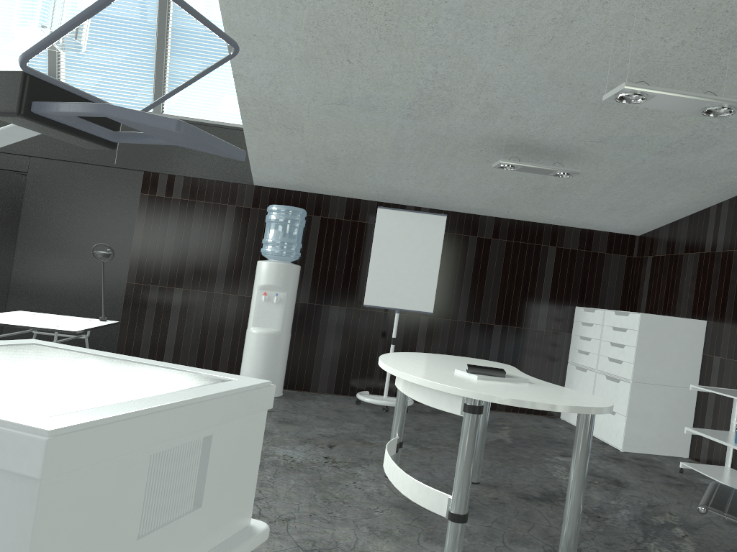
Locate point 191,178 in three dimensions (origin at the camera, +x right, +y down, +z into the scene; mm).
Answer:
(-1737, -959, 6276)

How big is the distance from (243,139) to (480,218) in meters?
2.52

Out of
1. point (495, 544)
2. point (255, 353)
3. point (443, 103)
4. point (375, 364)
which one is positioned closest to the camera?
point (495, 544)

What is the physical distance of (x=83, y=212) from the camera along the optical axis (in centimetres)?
618

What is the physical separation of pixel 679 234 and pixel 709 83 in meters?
2.69

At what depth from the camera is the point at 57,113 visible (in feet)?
2.96

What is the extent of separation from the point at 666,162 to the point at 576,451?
9.30ft

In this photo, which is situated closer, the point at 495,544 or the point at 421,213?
the point at 495,544

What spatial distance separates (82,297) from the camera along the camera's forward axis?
20.2ft

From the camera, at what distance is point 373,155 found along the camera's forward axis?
5197mm

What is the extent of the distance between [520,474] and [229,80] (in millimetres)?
4489

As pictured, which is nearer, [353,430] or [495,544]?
[495,544]

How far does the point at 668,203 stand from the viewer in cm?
561

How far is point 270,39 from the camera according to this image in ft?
11.8

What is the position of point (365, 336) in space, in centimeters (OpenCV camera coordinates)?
(-3, 60, 642)

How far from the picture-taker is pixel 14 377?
91cm

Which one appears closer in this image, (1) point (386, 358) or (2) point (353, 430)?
(1) point (386, 358)

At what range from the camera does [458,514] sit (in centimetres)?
267

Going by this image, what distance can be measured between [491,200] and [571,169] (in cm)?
145

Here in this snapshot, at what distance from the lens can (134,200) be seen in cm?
623

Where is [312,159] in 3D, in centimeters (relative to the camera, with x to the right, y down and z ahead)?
(-48, -99, 544)

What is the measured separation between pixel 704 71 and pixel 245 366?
4300mm

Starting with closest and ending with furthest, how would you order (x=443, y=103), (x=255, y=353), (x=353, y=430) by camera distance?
(x=443, y=103) < (x=353, y=430) < (x=255, y=353)
